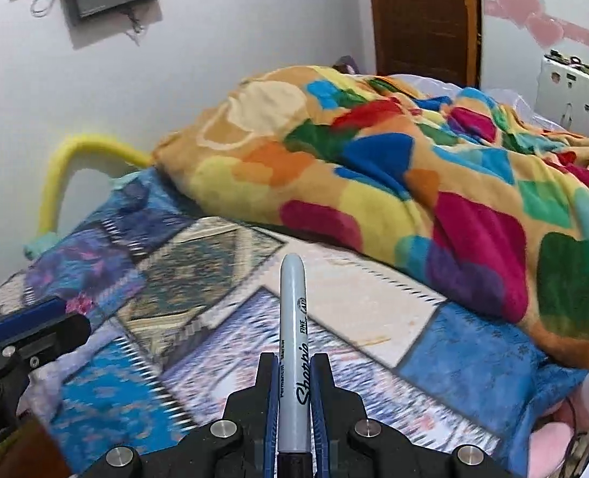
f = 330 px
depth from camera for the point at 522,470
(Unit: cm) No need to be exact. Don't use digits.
twenty-one centimetres
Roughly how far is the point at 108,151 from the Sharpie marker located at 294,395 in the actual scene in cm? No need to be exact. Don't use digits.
one hundred thirty centimetres
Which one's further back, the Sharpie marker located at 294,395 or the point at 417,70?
the point at 417,70
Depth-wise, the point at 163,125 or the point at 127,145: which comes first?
the point at 127,145
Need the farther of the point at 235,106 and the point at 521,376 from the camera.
the point at 235,106
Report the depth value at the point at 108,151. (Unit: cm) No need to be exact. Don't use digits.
one hundred eleven centimetres
